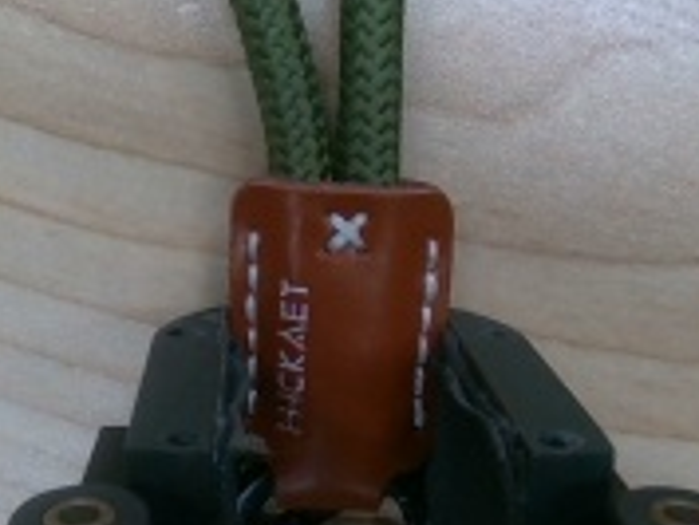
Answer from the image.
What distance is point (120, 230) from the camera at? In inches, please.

~4.0 in

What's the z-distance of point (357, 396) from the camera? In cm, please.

~8.2 cm

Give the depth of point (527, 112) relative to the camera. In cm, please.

~10.3 cm

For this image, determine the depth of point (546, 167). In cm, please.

~10.5 cm

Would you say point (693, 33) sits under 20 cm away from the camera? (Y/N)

Y

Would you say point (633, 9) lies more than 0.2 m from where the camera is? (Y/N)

N

